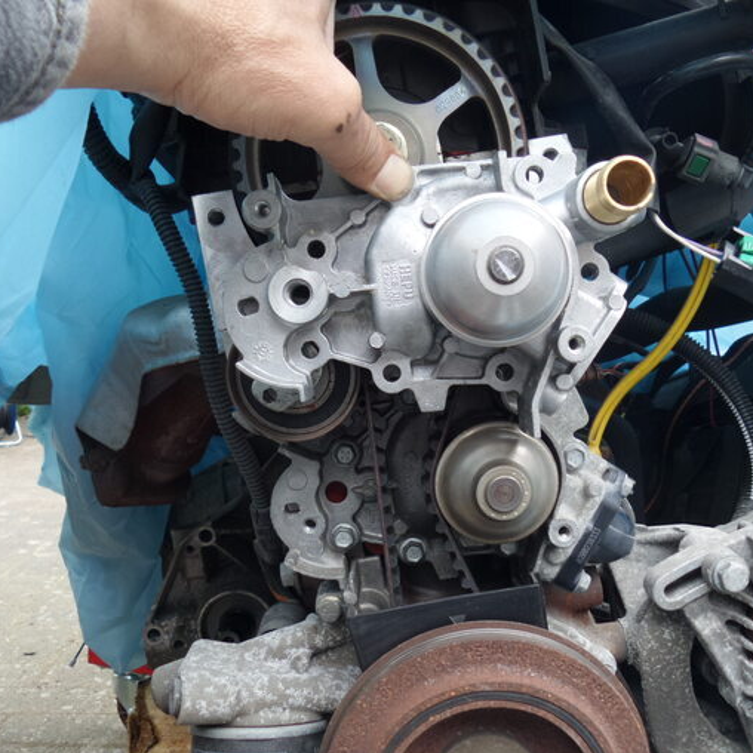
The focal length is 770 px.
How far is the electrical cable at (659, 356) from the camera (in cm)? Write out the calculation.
Endpoints: (715, 265), (589, 447)
Real span ≈ 11.8 cm
Span in pixels = √((715 - 589)² + (447 - 265)²) = 221 px
Distance from the camera = focal length · real span / span in pixels = 770 · 11.8 / 221 = 41.1 cm
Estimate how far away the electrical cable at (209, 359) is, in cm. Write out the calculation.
Endpoints: (149, 106), (273, 573)
Real span ≈ 28.2 cm
Span in pixels = √((273 - 149)² + (573 - 106)²) = 483 px
Distance from the camera = focal length · real span / span in pixels = 770 · 28.2 / 483 = 45.0 cm
